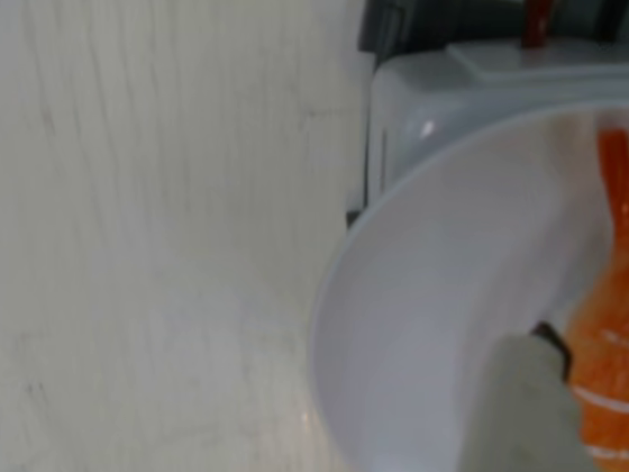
Q1. Estimate the camera's range to point (358, 85).
A1. The estimated depth of point (358, 85) from the camera is 117mm.

Q2. Checking: how far is point (16, 112) from my camera right now?
A2. The depth of point (16, 112) is 100mm.

Q3. what's the real distance point (25, 93) to point (203, 336)
A3. The vector from point (25, 93) to point (203, 336) has a length of 89mm.

Q4. Give me the depth of point (233, 319).
A4. Point (233, 319) lies at roughly 133mm from the camera.

